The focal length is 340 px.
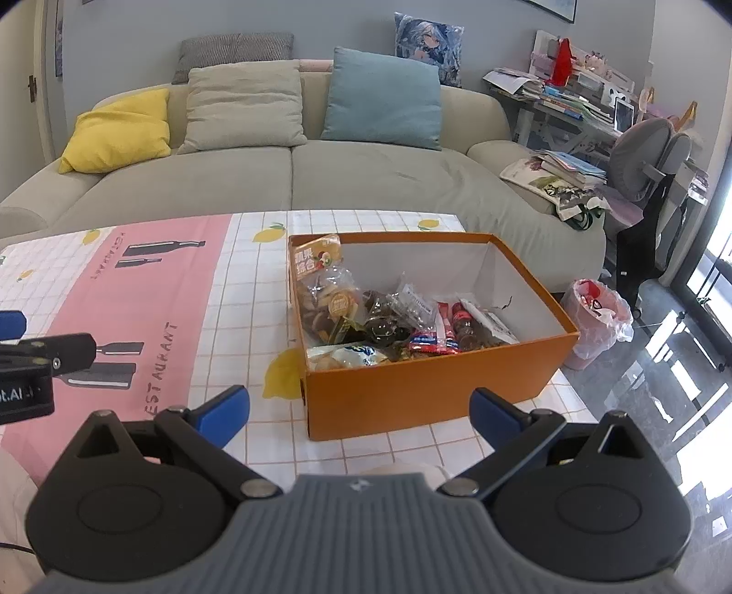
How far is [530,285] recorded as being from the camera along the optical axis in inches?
15.67

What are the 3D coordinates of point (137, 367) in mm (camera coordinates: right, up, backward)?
(-282, -75, -359)

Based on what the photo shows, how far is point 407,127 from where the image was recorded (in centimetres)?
111.5

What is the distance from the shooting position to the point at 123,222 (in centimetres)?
63.7

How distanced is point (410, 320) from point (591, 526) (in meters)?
0.371

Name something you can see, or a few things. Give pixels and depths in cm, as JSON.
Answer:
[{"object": "orange box", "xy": [412, 389], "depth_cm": 29.5}]

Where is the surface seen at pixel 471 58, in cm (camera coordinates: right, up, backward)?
(52.5, 118.9, -124.6)

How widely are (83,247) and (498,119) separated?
160.3 cm

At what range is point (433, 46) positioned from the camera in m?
1.128

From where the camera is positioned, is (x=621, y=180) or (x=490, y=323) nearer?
(x=490, y=323)

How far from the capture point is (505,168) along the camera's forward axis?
3.650 feet

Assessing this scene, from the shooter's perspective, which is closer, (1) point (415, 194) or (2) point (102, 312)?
(2) point (102, 312)

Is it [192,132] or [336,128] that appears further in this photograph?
[336,128]

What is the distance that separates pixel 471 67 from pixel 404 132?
0.655m

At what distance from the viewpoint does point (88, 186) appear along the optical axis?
815mm

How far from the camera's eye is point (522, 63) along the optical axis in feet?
4.129

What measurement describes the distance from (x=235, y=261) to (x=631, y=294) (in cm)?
138.2

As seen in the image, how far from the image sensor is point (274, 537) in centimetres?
4.0
